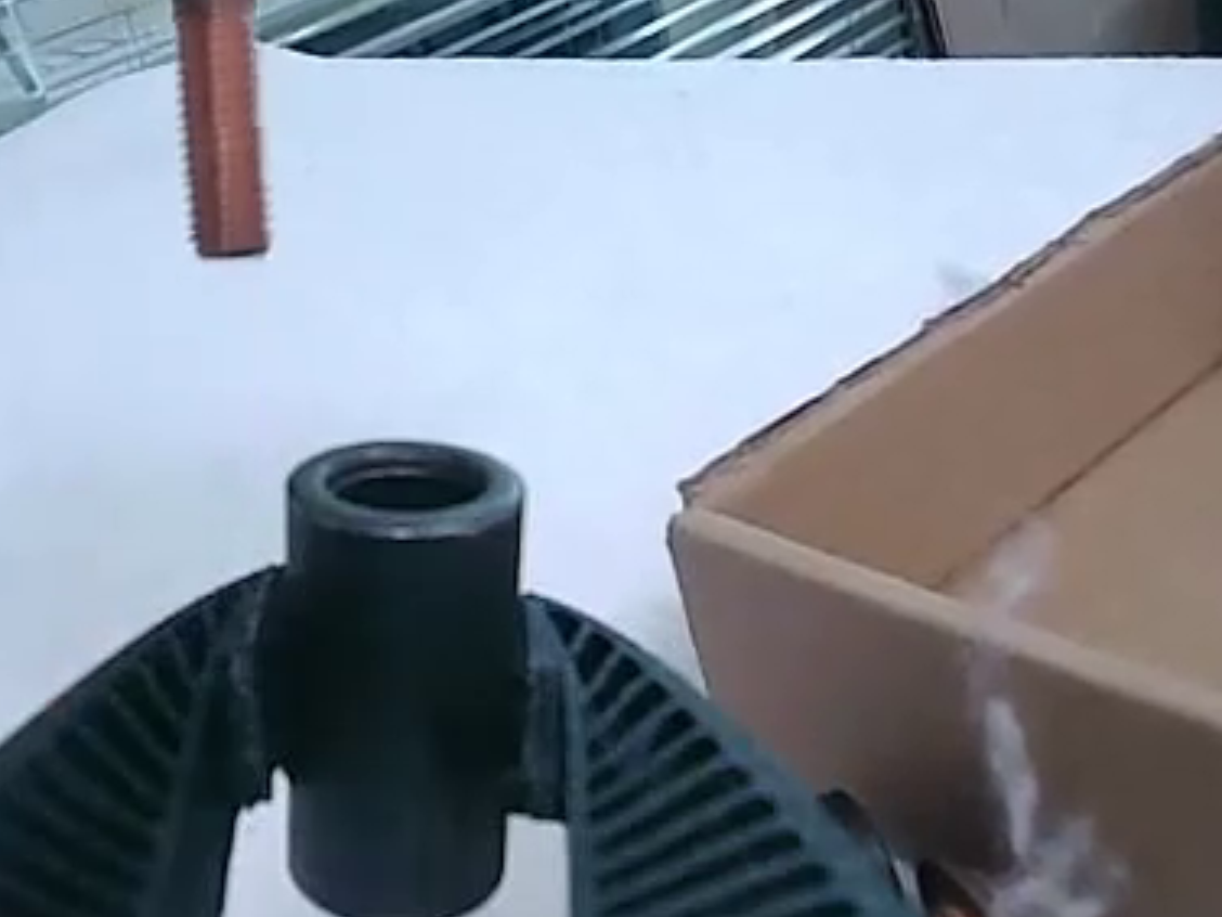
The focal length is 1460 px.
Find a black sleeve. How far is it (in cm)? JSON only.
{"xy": [401, 551], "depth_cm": 10.7}
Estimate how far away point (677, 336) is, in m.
0.322
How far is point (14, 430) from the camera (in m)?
0.355
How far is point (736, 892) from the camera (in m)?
0.089
